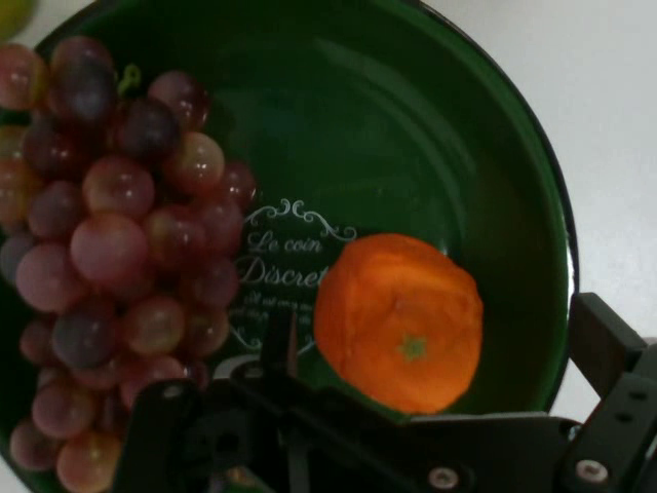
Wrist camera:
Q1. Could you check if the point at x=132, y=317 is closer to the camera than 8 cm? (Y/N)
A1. N

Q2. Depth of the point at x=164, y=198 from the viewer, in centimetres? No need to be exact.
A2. Roughly 18 cm from the viewpoint.

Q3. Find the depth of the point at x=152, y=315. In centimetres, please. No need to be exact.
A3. I'd say 17 cm.

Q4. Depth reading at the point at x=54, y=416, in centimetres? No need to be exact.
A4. It's 18 cm away.

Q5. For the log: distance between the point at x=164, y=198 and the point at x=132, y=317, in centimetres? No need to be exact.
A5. Roughly 4 cm in a straight line.

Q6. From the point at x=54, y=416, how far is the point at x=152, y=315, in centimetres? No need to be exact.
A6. Around 4 cm.

